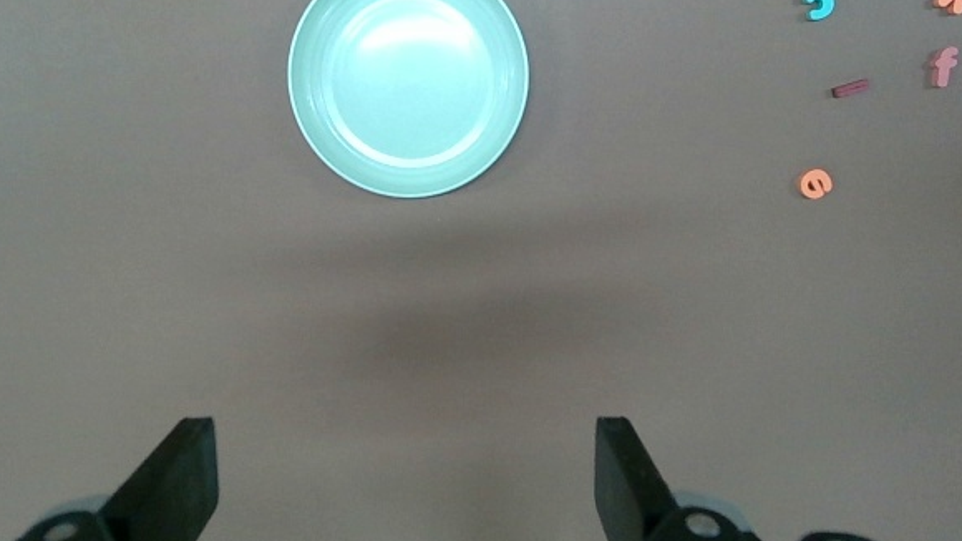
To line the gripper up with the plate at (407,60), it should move 2.5 cm left and 13.6 cm up.
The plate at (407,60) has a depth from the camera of 54.0 cm.
